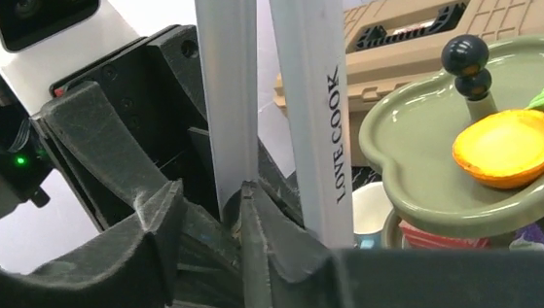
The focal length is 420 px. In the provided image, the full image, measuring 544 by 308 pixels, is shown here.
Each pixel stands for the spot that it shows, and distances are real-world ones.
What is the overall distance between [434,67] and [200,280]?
0.448 metres

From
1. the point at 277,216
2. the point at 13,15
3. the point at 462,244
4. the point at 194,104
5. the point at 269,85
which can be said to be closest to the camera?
the point at 277,216

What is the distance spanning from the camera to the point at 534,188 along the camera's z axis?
0.858 ft

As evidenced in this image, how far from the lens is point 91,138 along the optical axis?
0.474 ft

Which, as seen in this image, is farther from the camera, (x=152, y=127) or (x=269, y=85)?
(x=269, y=85)

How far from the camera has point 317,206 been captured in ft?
0.417

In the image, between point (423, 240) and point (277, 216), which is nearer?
point (277, 216)

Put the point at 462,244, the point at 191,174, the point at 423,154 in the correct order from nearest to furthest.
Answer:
the point at 191,174, the point at 423,154, the point at 462,244

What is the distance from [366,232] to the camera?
1.659ft

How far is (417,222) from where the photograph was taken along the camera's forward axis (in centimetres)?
29.7

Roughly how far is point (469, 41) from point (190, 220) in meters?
0.238

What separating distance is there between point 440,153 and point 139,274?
304mm

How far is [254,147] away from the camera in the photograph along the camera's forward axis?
0.460 ft

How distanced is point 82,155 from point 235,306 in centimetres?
8.2

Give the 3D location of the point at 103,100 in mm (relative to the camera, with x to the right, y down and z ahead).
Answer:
(-62, -20, 148)

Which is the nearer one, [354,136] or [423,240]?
[423,240]

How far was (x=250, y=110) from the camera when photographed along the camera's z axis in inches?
5.14

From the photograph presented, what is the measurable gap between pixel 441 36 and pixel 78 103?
0.484m

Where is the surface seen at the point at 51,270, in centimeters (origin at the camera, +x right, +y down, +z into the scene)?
(-3.8, 2.0, 6.9)

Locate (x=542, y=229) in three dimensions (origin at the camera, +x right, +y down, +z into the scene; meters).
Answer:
(0.221, 0.062, 0.370)

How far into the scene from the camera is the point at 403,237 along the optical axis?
43.7 cm

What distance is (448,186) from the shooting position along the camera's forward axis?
1.016 feet

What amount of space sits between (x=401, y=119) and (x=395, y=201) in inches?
4.17
